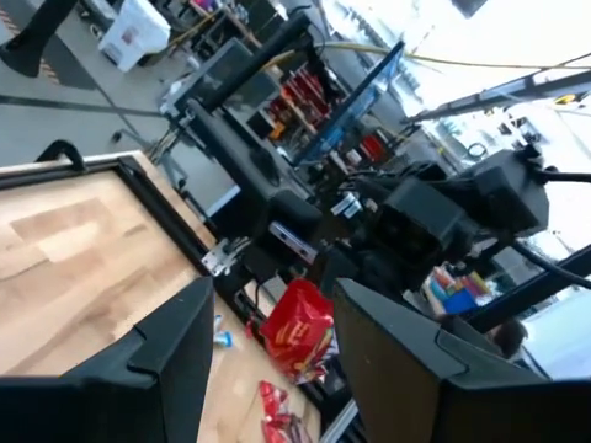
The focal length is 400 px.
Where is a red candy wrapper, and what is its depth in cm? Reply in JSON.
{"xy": [297, 330], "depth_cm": 22.1}
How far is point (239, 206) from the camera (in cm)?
120.1
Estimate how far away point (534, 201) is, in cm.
27.8
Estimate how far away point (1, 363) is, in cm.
44.1
